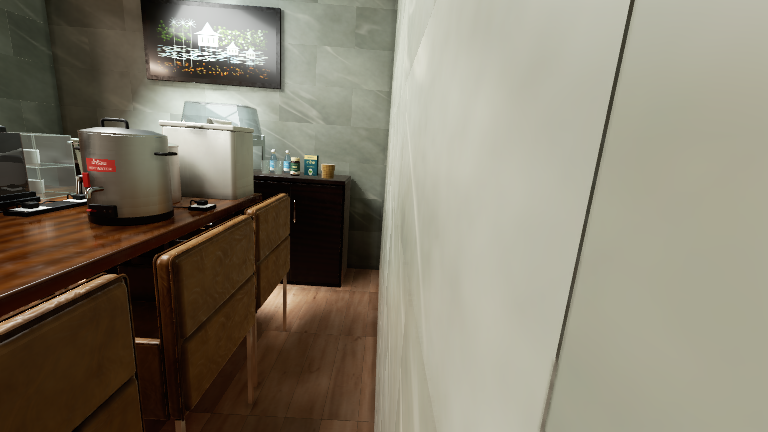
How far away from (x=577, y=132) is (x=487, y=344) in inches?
3.09

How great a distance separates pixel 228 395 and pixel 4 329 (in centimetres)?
115.1

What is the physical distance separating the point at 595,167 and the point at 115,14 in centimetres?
357.6

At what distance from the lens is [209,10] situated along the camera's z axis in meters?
2.450

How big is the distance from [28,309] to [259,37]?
2.551 m

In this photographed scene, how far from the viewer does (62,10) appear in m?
2.469

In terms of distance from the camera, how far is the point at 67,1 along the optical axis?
2456mm

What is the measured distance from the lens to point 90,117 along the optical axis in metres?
2.640

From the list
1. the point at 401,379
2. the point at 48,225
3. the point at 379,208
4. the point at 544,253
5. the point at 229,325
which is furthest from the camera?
the point at 379,208

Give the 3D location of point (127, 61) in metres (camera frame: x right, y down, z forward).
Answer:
(-2.054, -1.237, 2.549)

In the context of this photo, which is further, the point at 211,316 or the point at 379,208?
the point at 379,208

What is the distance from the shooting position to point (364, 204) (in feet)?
9.204

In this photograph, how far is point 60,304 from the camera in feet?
1.702

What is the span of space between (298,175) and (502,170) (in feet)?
8.007

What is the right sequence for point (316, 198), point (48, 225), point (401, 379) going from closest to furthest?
point (401, 379) < point (48, 225) < point (316, 198)

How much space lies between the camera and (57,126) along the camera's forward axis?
261.4 centimetres

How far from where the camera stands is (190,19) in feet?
8.082

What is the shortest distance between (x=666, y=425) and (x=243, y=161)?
2041mm

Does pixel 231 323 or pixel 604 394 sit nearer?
pixel 604 394

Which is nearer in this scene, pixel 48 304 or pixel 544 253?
pixel 544 253

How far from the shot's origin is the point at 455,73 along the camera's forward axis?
7.84 inches

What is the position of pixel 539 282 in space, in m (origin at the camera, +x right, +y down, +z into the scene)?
(0.040, 0.017, 0.081)

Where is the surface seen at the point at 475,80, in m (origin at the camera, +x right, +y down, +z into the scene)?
(0.044, -0.065, 0.153)
